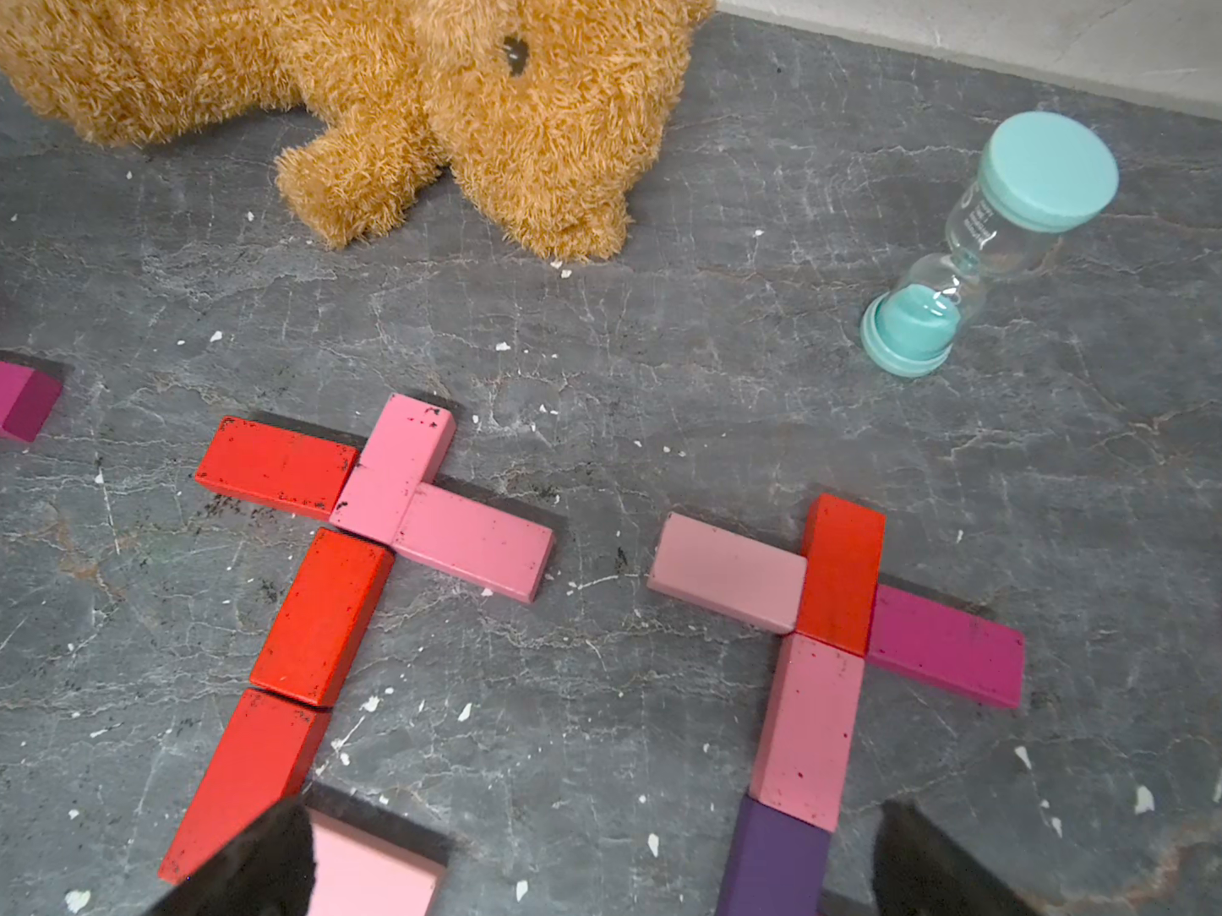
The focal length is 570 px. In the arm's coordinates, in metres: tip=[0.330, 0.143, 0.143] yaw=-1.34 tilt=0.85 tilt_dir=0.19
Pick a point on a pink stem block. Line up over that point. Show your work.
Pink stem block: at (807, 728)
Spot straight below the gripper: (589, 782)
Offset right in the picture ≈ 0.081 m
Offset up in the picture ≈ 0.019 m
Picture right, in the arm's axes = (cos(yaw), sin(yaw)) = (cos(-1.34), sin(-1.34)) = (0.229, -0.973)
Picture up, in the arm's axes = (-sin(yaw), cos(yaw)) = (0.973, 0.229)
Move = offset right · picture right + offset up · picture up = 0.081 · (0.229, -0.973) + 0.019 · (0.973, 0.229) = (0.037, -0.074) m
New position = tip + move = (0.330, 0.143) + (0.037, -0.074) = (0.367, 0.069) m
Distance to move = √(0.037² + (-0.074)²) = 0.083 m
Already lined up (within 0.02 m)? 0.083 ≥ 0.02, so no
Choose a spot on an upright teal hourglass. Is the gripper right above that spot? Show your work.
Upright teal hourglass: at (986, 242)
Spot straight below the gripper: (589, 782)
Offset right in the picture ≈ 0.147 m
Offset up in the picture ≈ 0.180 m
Picture right, in the arm's axes = (cos(yaw), sin(yaw)) = (cos(-1.34), sin(-1.34)) = (0.229, -0.973)
Picture up, in the arm's axes = (-sin(yaw), cos(yaw)) = (0.973, 0.229)
Move = offset right · picture right + offset up · picture up = 0.147 · (0.229, -0.973) + 0.180 · (0.973, 0.229) = (0.209, -0.102) m
New position = tip + move = (0.330, 0.143) + (0.209, -0.102) = (0.539, 0.041) m
Distance to move = √(0.209² + (-0.102)²) = 0.233 m
Lined up (within 0.02 m)? 0.233 ≥ 0.02, so no
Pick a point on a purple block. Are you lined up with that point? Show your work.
Purple block: at (770, 901)
Spot straight below the gripper: (589, 782)
Offset right in the picture ≈ 0.063 m
Offset up in the picture ≈ -0.033 m
Picture right, in the arm's axes = (cos(yaw), sin(yaw)) = (cos(-1.34), sin(-1.34)) = (0.229, -0.973)
Picture up, in the arm's axes = (-sin(yaw), cos(yaw)) = (0.973, 0.229)
Move = offset right · picture right + offset up · picture up = 0.063 · (0.229, -0.973) + (-0.033) · (0.973, 0.229) = (-0.018, -0.069) m
New position = tip + move = (0.330, 0.143) + (-0.018, -0.069) = (0.312, 0.074) m
Distance to move = √((-0.018)² + (-0.069)²) = 0.071 m
Lined up (within 0.02 m)? 0.071 ≥ 0.02, so no
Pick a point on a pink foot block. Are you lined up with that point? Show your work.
Pink foot block: at (382, 890)
Spot straight below the gripper: (589, 782)
Offset right in the picture ≈ -0.069 m
Offset up in the picture ≈ -0.031 m
Picture right, in the arm's axes = (cos(yaw), sin(yaw)) = (cos(-1.34), sin(-1.34)) = (0.229, -0.973)
Picture up, in the arm's axes = (-sin(yaw), cos(yaw)) = (0.973, 0.229)
Move = offset right · picture right + offset up · picture up = -0.069 · (0.229, -0.973) + (-0.031) · (0.973, 0.229) = (-0.046, 0.060) m
New position = tip + move = (0.330, 0.143) + (-0.046, 0.060) = (0.284, 0.203) m
Distance to move = √((-0.046)² + 0.060²) = 0.076 m
Lined up (within 0.02 m)? 0.076 ≥ 0.02, so no
